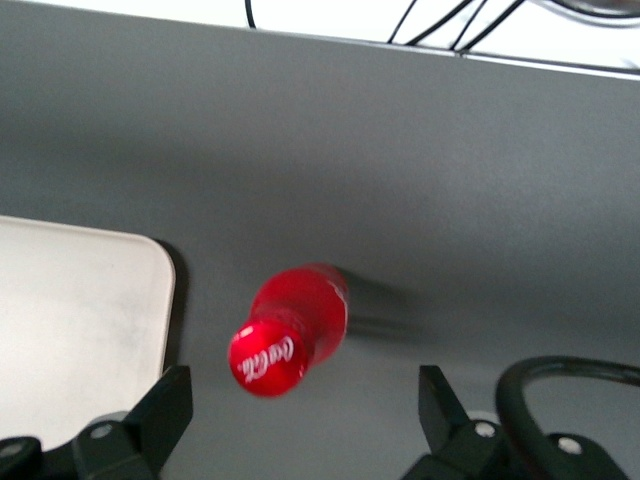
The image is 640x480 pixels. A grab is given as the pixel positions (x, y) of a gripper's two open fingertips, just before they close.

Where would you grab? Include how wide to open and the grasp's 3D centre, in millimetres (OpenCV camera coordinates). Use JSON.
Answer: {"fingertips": [[237, 290], [345, 354]], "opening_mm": 51, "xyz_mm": [-14, 33, 156]}

